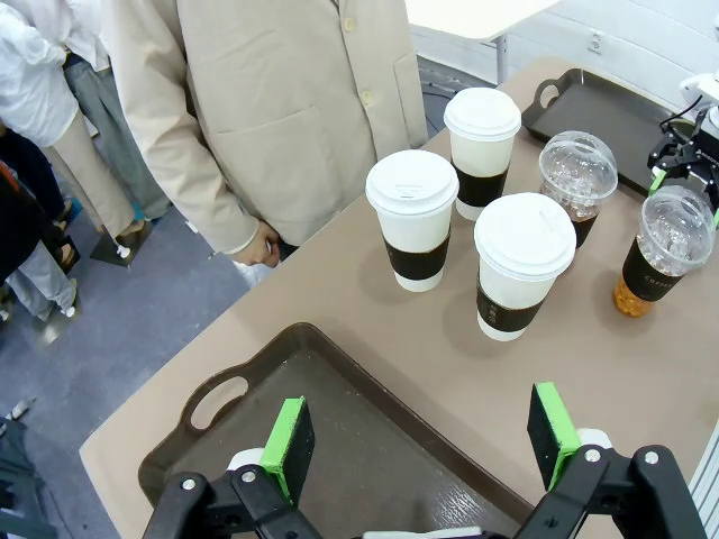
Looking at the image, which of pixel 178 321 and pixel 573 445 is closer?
pixel 573 445

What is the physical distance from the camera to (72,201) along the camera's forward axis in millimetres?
2264

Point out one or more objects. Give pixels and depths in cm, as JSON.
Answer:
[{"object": "grey-blue floor", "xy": [102, 326], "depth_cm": 167.4}]

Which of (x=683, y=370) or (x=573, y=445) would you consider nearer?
(x=573, y=445)

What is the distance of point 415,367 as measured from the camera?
449mm

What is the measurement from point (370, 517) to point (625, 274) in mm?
386

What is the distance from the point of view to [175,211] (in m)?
2.03

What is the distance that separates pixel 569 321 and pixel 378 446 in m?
0.27

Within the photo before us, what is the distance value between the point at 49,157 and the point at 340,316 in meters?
1.79

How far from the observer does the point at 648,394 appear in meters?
0.37

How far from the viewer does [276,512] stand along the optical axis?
0.08 m

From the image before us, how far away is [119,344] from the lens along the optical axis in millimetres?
1603

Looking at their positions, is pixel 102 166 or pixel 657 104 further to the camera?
pixel 102 166

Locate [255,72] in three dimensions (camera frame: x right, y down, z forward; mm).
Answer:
(-126, -247, 443)

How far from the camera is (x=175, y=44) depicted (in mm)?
413

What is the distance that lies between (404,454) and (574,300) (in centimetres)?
27.6

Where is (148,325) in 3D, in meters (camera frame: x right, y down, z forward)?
(-0.933, 0.220, 1.635)

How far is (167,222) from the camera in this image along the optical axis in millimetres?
1986
